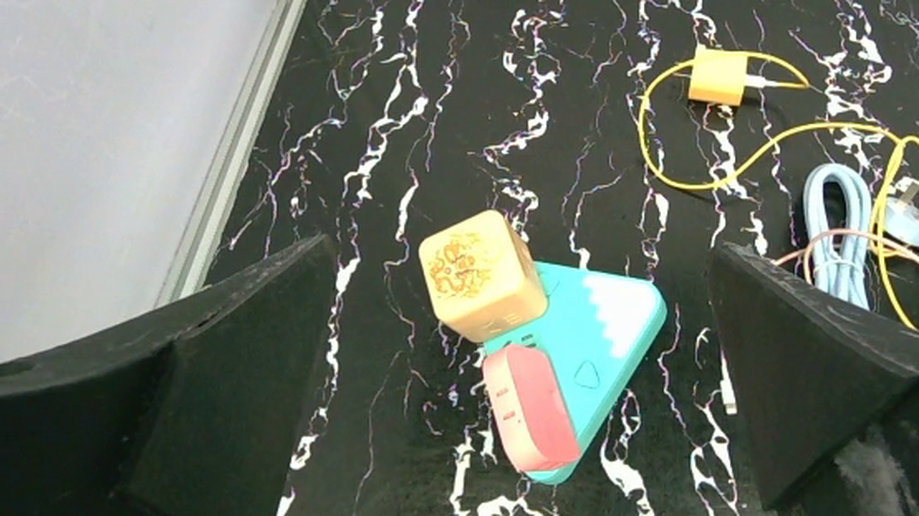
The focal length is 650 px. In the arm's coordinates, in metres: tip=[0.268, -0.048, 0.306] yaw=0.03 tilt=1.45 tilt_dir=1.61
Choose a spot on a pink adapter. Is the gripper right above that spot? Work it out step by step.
Pink adapter: at (538, 439)
Going straight down, the gripper lands at: (567, 448)
Error right in the picture ~ -0.013 m
Error up in the picture ~ -0.001 m
Picture right, in the arm's axes = (cos(yaw), sin(yaw)) = (cos(0.03), sin(0.03)) = (1.000, 0.030)
Picture up, in the arm's axes = (-sin(yaw), cos(yaw)) = (-0.030, 1.000)
Move = error right * picture right + error up * picture up = -0.013 * (1.000, 0.030) + (-0.001) * (-0.030, 1.000) = (-0.013, -0.001) m
Goal = tip + move = (0.268, -0.048) + (-0.013, -0.001) = (0.255, -0.049) m
Length of the move = sqrt((-0.013)**2 + (-0.001)**2) = 0.013 m
Lined up (within 0.02 m)? 0.013 < 0.02, so yes
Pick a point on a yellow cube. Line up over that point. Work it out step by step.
Yellow cube: at (481, 272)
Going straight down, the gripper lands at: (567, 448)
Error right in the picture ~ -0.046 m
Error up in the picture ~ 0.089 m
Picture right, in the arm's axes = (cos(yaw), sin(yaw)) = (cos(0.03), sin(0.03)) = (1.000, 0.030)
Picture up, in the arm's axes = (-sin(yaw), cos(yaw)) = (-0.030, 1.000)
Move = error right * picture right + error up * picture up = -0.046 * (1.000, 0.030) + 0.089 * (-0.030, 1.000) = (-0.049, 0.088) m
Goal = tip + move = (0.268, -0.048) + (-0.049, 0.088) = (0.219, 0.040) m
Length of the move = sqrt((-0.049)**2 + 0.088**2) = 0.101 m
Already lined up (within 0.02 m)? 0.101 >= 0.02, so no
